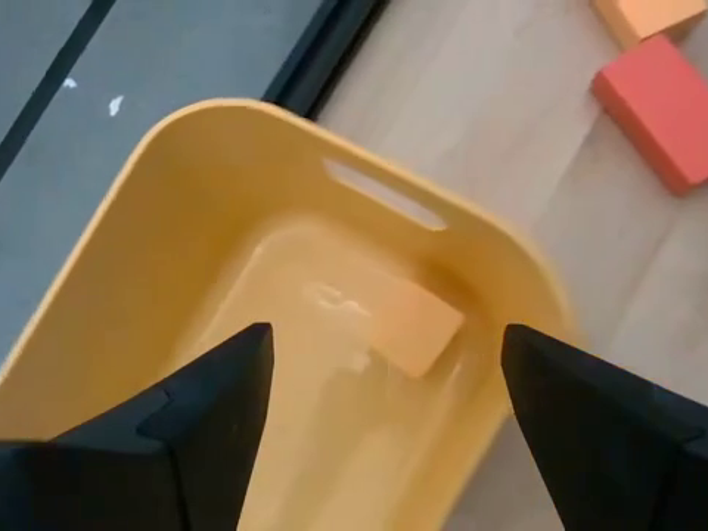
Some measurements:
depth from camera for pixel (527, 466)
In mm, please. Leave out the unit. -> 187
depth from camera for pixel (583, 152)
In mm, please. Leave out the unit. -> 205
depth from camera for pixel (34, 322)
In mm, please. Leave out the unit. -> 144
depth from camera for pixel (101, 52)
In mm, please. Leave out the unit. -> 1266
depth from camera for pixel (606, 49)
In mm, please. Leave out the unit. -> 211
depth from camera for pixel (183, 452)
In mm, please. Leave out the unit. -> 61
